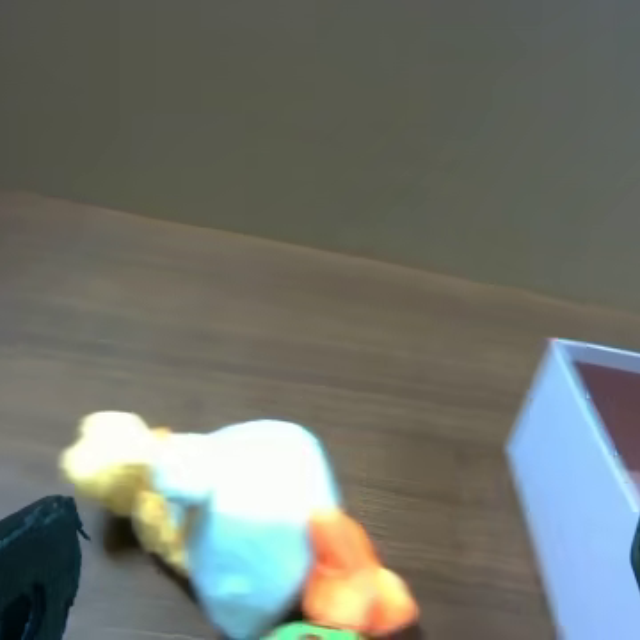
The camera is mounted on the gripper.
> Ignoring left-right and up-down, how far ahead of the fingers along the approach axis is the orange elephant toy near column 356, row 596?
96 mm
